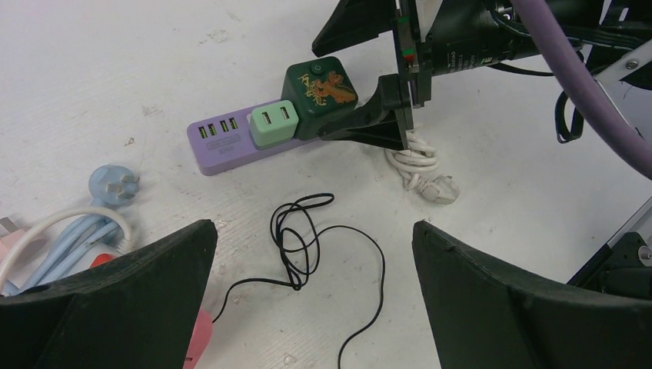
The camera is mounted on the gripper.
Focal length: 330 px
Q: Does the end effector have to travel left to line up with the purple USB block near x=224, y=150?
A: yes
Q: Along the approach direction, how far must the gripper still advance to reach the dark green cube socket near x=317, y=86 (inches)? Roughly is fine. Number only.
A: 7
Q: Along the gripper's forward direction, how far do the fingertips have left to the purple USB block near x=224, y=150 (inches)? Roughly is fine. Number only.
A: 6
